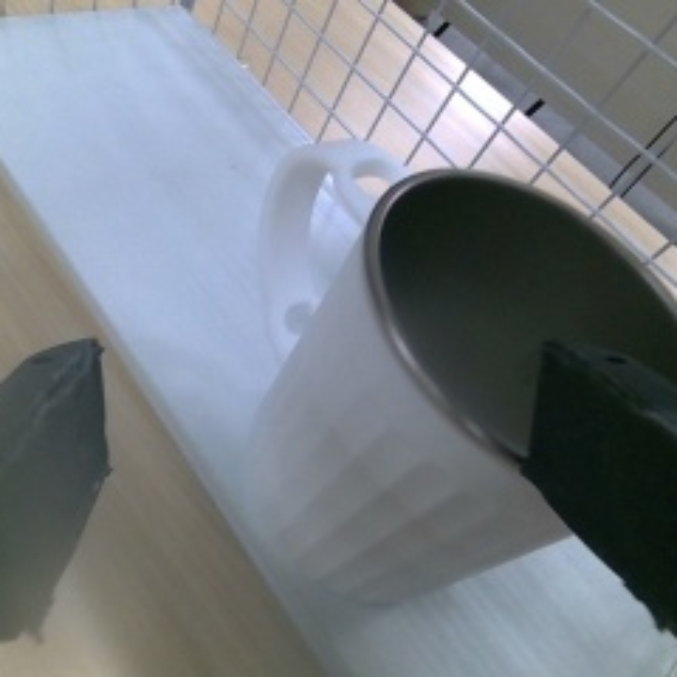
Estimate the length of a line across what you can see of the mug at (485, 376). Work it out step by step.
True size ≈ 9.8 cm
Edges: (475, 571), (496, 179)
Apparent size = sqrt((496 - 475)^2 + (571 - 179)^2) = 393 px
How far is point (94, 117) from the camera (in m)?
0.282
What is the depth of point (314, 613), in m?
0.181
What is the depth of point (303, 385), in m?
0.152
